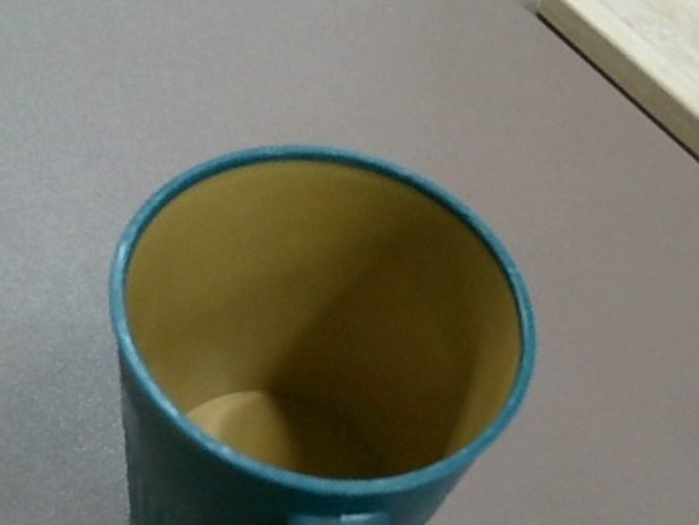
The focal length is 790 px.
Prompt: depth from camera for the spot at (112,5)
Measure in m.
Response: Around 0.366 metres.

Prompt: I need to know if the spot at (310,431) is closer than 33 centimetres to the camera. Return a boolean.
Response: true

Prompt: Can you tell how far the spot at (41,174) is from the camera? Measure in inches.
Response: 11.3 inches from the camera.

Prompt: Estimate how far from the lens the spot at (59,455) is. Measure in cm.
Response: It's about 21.6 centimetres away.

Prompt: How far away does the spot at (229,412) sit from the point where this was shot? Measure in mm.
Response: 235 millimetres.

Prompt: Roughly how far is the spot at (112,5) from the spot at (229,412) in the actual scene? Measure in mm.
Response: It comes to 223 millimetres.

